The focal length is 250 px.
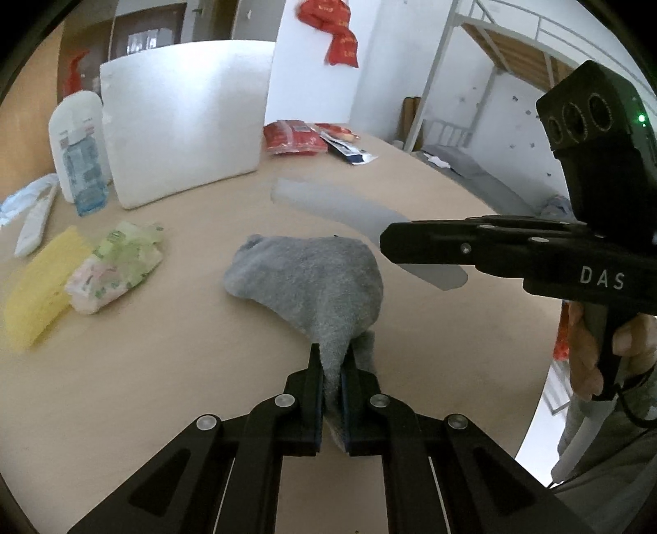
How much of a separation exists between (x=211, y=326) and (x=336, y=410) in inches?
3.58

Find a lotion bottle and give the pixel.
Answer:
(80, 151)

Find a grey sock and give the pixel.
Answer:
(311, 279)

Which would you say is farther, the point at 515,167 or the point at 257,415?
the point at 515,167

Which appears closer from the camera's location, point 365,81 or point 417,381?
point 417,381

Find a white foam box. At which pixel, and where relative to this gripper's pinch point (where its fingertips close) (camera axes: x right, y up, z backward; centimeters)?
(180, 123), offset (-13.8, 18.5, -3.6)

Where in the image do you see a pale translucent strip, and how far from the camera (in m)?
(328,201), 0.115 m

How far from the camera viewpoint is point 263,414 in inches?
2.72

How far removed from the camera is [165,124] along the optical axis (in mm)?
157

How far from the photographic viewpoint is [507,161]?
1.542 metres

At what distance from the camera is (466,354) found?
0.161m

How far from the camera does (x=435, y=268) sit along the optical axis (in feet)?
0.368

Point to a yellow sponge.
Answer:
(39, 283)

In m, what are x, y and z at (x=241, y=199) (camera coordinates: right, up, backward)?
(-0.088, 0.087, -0.231)

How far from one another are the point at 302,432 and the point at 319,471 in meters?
0.056

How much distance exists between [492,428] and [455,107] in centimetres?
247.7

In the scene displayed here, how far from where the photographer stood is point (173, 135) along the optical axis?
171 millimetres

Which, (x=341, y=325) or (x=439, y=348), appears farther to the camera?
(x=439, y=348)

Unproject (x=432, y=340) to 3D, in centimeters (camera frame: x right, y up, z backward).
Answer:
(7.1, -3.8, -16.4)

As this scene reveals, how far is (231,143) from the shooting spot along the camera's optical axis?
22.2 cm

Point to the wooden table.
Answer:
(122,390)

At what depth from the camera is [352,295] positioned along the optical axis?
0.111 meters

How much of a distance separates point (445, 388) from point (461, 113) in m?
2.435
